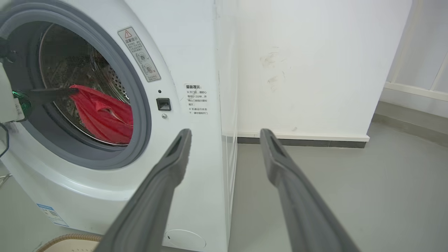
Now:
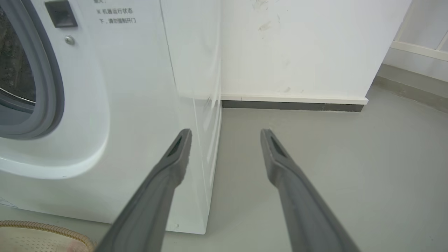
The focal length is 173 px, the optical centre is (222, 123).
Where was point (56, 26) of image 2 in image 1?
[159, 109]
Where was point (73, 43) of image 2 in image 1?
[166, 117]
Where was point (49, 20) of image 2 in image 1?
[156, 107]
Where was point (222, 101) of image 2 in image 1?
[238, 138]
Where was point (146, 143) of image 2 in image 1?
[197, 175]
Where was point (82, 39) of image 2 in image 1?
[172, 115]
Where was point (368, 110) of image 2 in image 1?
[372, 146]
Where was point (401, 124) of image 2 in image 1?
[403, 160]
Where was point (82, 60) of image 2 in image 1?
[168, 126]
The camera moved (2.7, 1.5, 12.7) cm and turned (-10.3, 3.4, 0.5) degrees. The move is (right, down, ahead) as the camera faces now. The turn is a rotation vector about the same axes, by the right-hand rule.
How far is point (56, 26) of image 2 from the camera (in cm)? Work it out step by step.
In image 1: (159, 109)
Lens distortion: too large to triangulate
Depth by eye ≈ 15.3 cm
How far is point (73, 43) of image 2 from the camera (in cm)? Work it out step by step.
In image 1: (166, 117)
Lens distortion: too large to triangulate
Depth by eye ≈ 16.2 cm
